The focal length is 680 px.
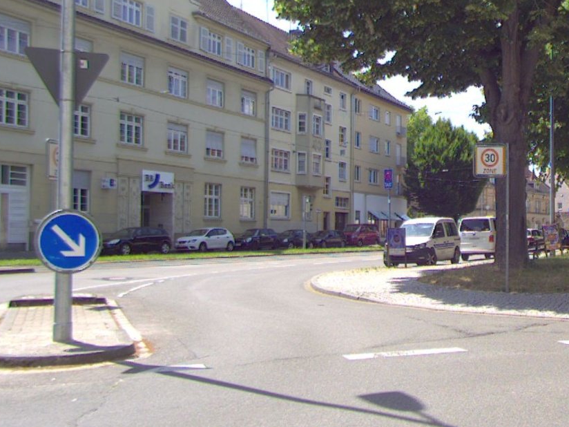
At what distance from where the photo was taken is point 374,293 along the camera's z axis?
1349 centimetres

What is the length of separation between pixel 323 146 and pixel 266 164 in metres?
9.08

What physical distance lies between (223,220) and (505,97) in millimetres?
28996

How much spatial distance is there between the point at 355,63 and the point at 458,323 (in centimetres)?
1417

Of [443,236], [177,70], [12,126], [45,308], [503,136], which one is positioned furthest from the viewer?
[177,70]

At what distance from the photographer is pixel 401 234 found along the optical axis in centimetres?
2375

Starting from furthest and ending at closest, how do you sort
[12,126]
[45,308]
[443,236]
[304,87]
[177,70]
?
[304,87] > [177,70] > [12,126] > [443,236] > [45,308]

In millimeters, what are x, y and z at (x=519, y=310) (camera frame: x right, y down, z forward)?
(3871, 1557, 10761)

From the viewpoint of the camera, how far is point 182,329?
888 centimetres

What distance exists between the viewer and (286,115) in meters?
56.1

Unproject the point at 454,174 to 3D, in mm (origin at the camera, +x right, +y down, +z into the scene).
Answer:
(16520, -3698, 64757)

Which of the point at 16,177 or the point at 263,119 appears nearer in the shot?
the point at 16,177

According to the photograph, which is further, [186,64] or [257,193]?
[257,193]

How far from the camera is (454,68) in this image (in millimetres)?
16847

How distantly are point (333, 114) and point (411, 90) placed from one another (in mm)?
39382

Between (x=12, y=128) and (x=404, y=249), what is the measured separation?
72.0 feet

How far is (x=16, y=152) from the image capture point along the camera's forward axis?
36752 millimetres

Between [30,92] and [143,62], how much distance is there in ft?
26.0

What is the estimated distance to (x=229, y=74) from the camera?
50.0 m

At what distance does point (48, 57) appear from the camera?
125 feet

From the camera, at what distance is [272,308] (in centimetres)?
1113

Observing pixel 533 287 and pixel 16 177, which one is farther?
pixel 16 177

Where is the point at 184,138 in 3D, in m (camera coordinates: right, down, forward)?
(-6.20, -4.65, 46.29)
